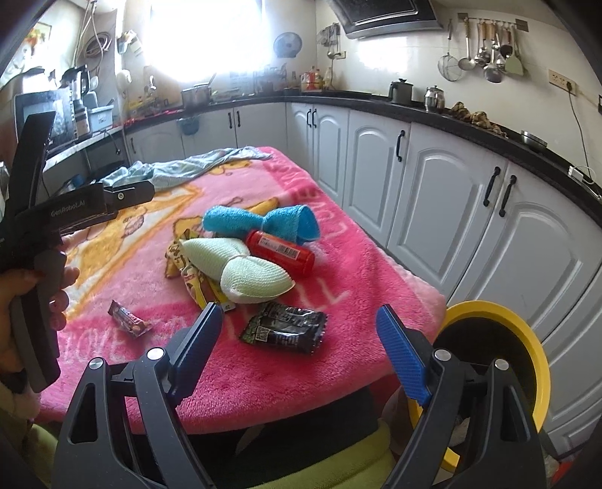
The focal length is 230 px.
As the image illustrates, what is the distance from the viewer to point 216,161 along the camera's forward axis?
0.638 m

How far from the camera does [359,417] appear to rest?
192 millimetres

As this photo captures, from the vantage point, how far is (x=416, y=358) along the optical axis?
0.075 m

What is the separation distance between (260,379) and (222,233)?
0.212 metres

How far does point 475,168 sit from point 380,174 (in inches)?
18.61

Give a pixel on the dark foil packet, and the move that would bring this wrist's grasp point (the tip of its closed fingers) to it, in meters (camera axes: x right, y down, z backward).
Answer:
[286, 326], offset (-0.013, 0.038, -0.080)

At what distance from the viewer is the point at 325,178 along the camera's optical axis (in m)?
1.424

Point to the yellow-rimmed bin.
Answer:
(527, 330)

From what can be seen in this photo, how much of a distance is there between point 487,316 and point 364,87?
6.028 ft

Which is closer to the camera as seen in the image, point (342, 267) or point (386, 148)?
point (342, 267)

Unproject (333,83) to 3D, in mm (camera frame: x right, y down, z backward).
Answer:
(315, -1496, -1708)

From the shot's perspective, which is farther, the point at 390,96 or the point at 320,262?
the point at 390,96

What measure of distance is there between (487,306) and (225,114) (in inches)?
71.18

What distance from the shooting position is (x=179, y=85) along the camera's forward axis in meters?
1.489

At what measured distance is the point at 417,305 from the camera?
23.4 cm

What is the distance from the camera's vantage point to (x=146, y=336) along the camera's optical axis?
20.4 cm

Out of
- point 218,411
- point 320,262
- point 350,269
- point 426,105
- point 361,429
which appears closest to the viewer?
point 218,411

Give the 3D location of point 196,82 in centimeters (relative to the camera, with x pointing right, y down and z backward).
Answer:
(-93.0, -150.2, -155.3)

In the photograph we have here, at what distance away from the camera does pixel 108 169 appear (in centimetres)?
110.9
